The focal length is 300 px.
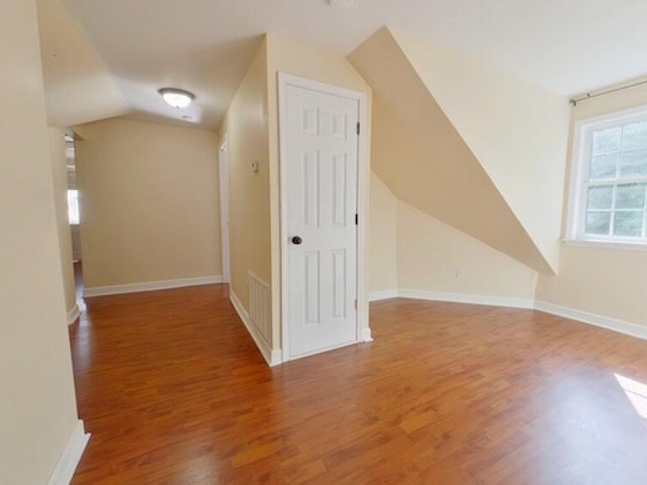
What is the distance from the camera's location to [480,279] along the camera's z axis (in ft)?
12.4

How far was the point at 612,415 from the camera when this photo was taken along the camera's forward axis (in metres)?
1.71

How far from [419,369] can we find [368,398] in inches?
21.4

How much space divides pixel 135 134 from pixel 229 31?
9.47 ft

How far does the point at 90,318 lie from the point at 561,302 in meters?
5.22

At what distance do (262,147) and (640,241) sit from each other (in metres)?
3.56

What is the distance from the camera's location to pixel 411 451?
147 centimetres

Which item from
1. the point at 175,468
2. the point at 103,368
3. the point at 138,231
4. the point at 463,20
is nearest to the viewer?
the point at 175,468

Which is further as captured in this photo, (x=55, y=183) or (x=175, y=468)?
(x=55, y=183)

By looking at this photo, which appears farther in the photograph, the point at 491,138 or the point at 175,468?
the point at 491,138

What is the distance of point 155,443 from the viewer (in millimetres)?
1530

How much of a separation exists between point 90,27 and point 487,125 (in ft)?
9.92

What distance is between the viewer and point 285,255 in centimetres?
226

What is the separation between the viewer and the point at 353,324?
2650 millimetres

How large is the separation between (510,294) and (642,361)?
4.60 ft

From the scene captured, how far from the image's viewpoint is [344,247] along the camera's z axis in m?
2.54

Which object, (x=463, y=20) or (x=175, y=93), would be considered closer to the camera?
(x=463, y=20)

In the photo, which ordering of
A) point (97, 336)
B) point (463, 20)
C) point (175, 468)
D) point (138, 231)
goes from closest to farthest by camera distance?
point (175, 468), point (463, 20), point (97, 336), point (138, 231)

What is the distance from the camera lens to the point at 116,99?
314cm

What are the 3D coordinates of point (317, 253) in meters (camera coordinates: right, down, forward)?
(-0.04, 0.09, 2.42)

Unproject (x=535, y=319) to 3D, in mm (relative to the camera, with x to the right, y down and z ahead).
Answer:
(2310, 839, 3224)

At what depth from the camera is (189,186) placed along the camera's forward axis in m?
4.56

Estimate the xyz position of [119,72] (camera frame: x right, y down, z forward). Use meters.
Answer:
(-1.76, -1.48, 2.61)
